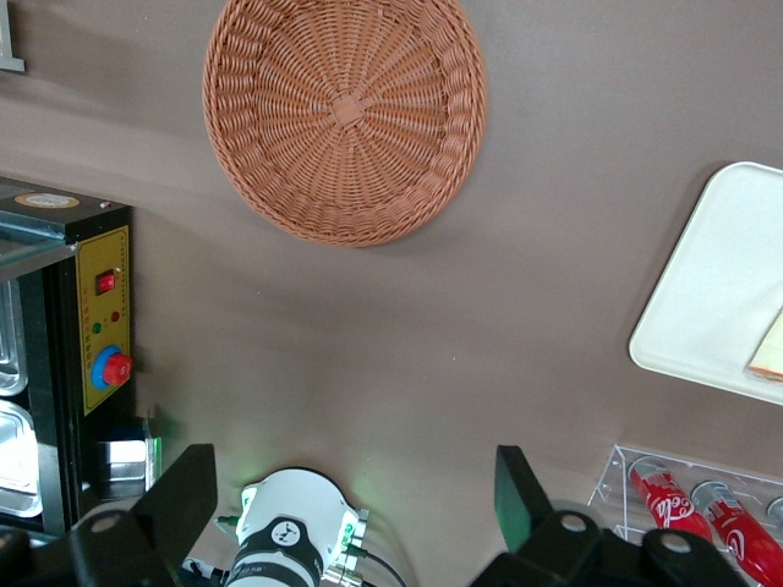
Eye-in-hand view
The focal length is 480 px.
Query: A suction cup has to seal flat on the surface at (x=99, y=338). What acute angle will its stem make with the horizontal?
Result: About 3°.
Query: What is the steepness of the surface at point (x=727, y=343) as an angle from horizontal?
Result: About 0°.
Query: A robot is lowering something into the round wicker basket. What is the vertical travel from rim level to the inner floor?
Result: About 0.045 metres.
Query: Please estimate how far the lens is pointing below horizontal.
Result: About 69°.
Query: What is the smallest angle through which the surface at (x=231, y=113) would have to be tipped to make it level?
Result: About 59°.
